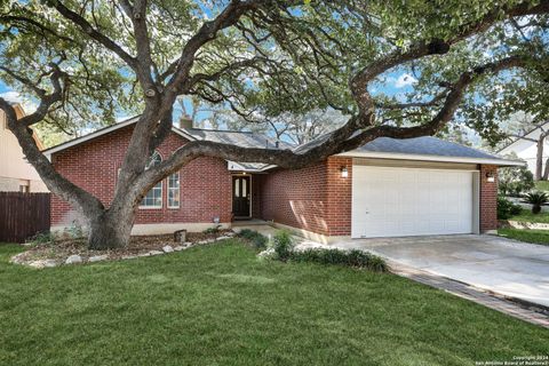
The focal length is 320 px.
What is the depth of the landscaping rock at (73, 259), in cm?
732.2
